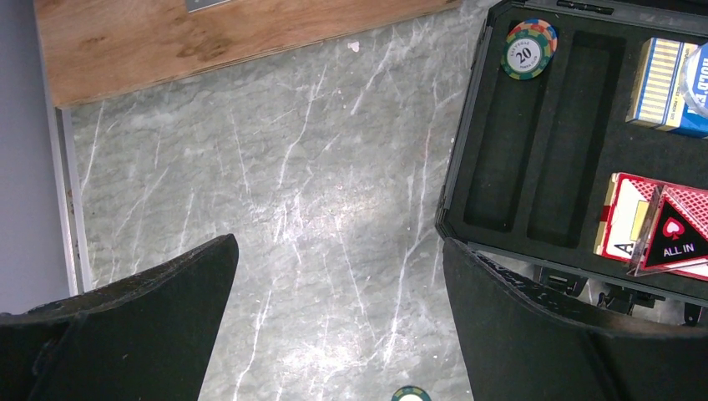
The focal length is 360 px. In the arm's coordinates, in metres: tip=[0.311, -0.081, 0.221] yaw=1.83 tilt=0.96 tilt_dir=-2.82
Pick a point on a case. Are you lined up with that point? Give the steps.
Case: at (547, 139)
Spot straight below the gripper: (366, 236)
Gap right in the picture ≈ 0.148 m
Gap up in the picture ≈ 0.080 m
Picture right, in the arm's axes = (cos(yaw), sin(yaw)) = (cos(1.83), sin(1.83)) = (-0.256, 0.967)
Picture up, in the arm's axes = (-sin(yaw), cos(yaw)) = (-0.967, -0.256)
Move = gap right × picture right + gap up × picture up = 0.148 × (-0.256, 0.967) + 0.080 × (-0.967, -0.256) = (-0.115, 0.123) m
Target = tip + move = (0.311, -0.081) + (-0.115, 0.123) = (0.196, 0.042) m
Length of the move = √((-0.115)² + 0.123²) = 0.168 m
Lined up (within 0.02 m)? 0.168 ≥ 0.02, so no
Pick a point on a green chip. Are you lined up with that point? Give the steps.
Green chip: at (527, 54)
Spot straight below the gripper: (366, 236)
Gap right in the picture ≈ 0.136 m
Gap up in the picture ≈ 0.152 m
Picture right, in the arm's axes = (cos(yaw), sin(yaw)) = (cos(1.83), sin(1.83)) = (-0.256, 0.967)
Picture up, in the arm's axes = (-sin(yaw), cos(yaw)) = (-0.967, -0.256)
Move = gap right × picture right + gap up × picture up = 0.136 × (-0.256, 0.967) + 0.152 × (-0.967, -0.256) = (-0.182, 0.093) m
Target = tip + move = (0.311, -0.081) + (-0.182, 0.093) = (0.129, 0.012) m
Length of the move = √((-0.182)² + 0.093²) = 0.204 m
Lined up (within 0.02 m)? 0.204 ≥ 0.02, so no
